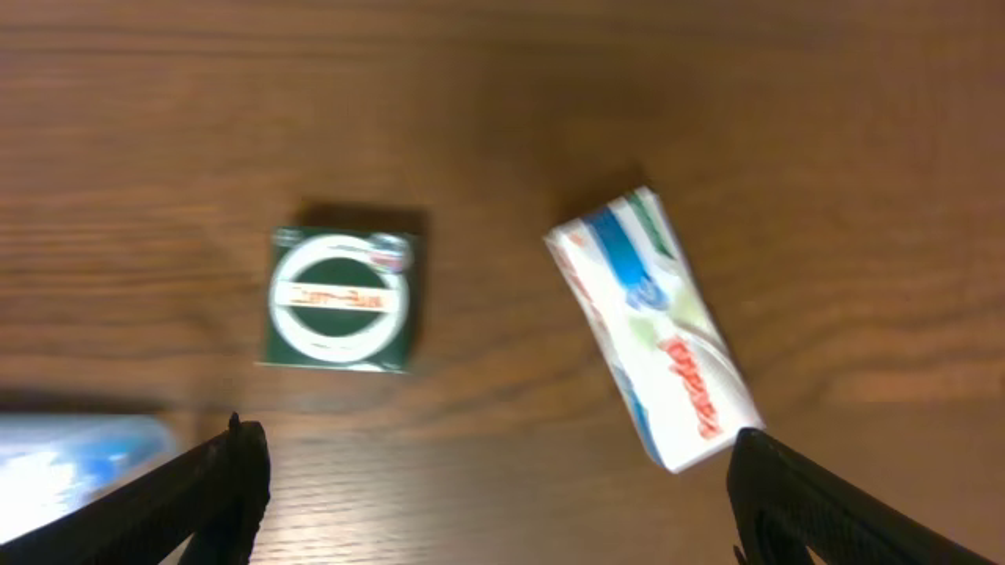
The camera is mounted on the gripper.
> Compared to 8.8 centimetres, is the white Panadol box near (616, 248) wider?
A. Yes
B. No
B.
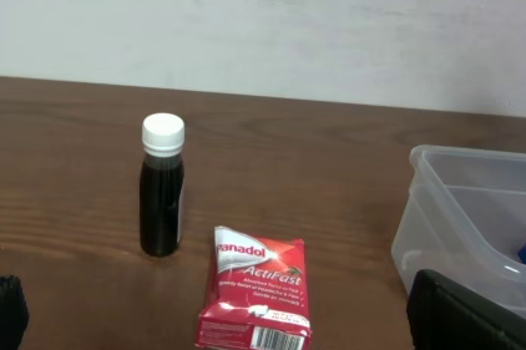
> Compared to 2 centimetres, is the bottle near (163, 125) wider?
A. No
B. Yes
B.
